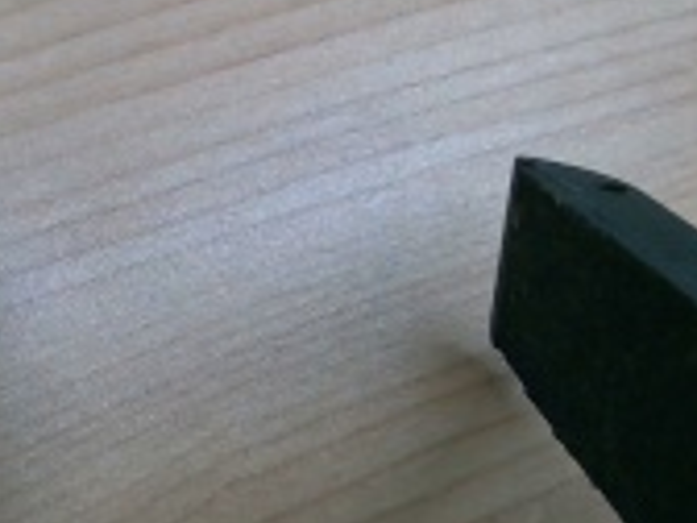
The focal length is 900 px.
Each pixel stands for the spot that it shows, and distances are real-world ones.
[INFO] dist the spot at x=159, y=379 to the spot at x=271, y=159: 0.034m
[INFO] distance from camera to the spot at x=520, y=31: 0.140m
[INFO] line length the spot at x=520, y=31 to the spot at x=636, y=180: 0.027m
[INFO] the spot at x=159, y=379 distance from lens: 0.104m
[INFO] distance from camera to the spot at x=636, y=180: 0.133m
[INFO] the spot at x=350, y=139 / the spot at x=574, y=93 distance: 0.035m
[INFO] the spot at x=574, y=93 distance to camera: 0.137m
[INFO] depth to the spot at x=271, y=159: 0.120m
